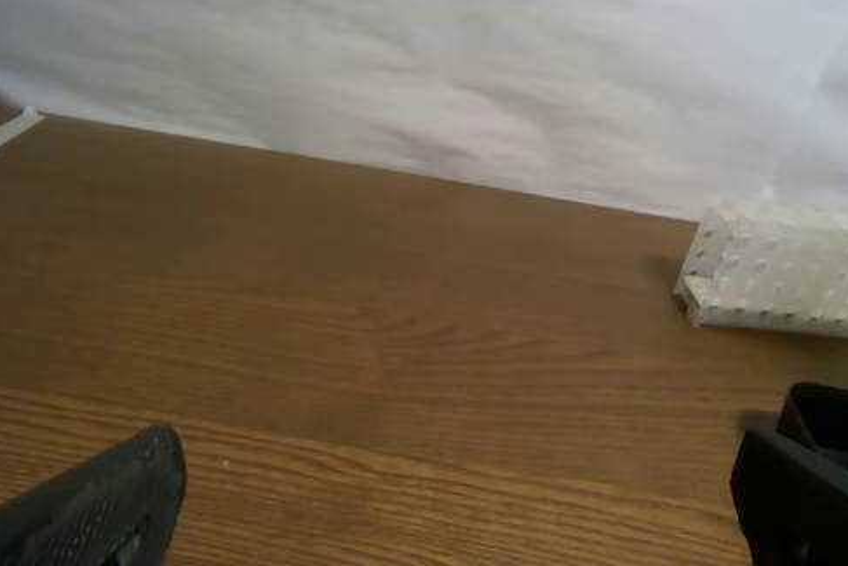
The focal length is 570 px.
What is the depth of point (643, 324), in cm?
44.8
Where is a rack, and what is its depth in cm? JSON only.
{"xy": [807, 270], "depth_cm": 44.2}
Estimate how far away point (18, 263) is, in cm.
40.7
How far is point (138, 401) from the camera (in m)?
0.315
